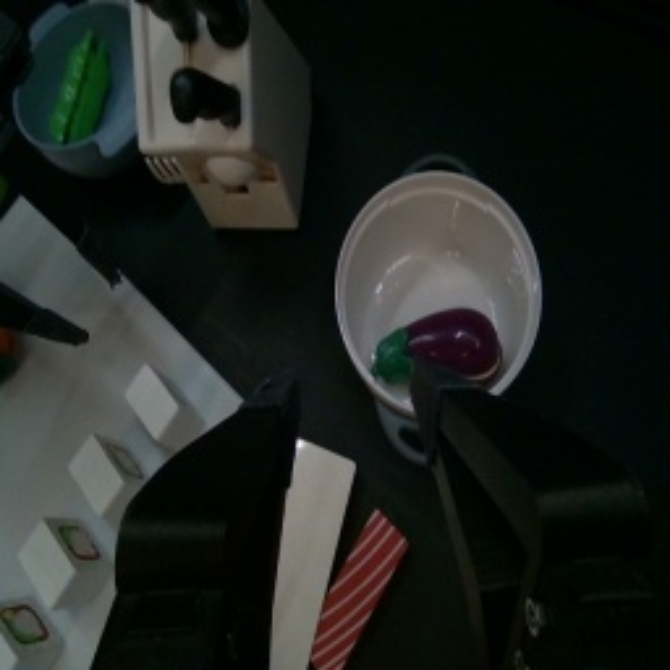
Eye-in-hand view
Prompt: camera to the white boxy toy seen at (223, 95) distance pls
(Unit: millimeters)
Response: It's roughly 193 mm from the lens.

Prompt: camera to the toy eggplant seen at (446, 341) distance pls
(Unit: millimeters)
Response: It's roughly 242 mm from the lens.

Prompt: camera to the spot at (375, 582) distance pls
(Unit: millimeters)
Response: It's roughly 233 mm from the lens.

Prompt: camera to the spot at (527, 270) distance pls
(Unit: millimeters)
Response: It's roughly 227 mm from the lens.

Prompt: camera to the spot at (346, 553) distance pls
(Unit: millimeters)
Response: It's roughly 245 mm from the lens.

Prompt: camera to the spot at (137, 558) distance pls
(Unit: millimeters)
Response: It's roughly 70 mm from the lens.

